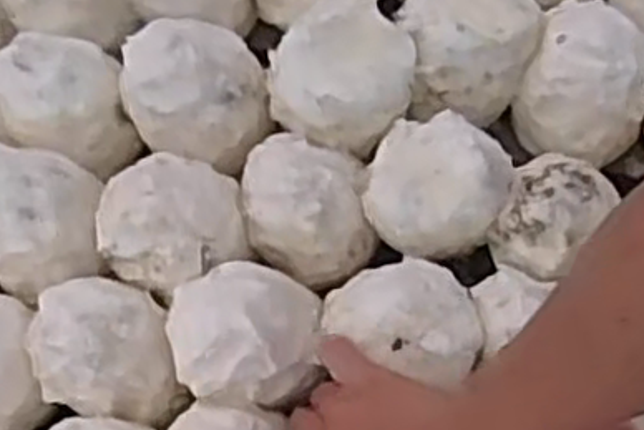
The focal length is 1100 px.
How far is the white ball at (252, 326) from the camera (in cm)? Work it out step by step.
Endpoints: (166, 334), (320, 334)
Physical size ≈ 9.0 cm
Size in the image = 320 − 166 = 154 px
Depth = focal length × physical size / size in the image = 1100 × 9.0 / 154 = 64.3 cm
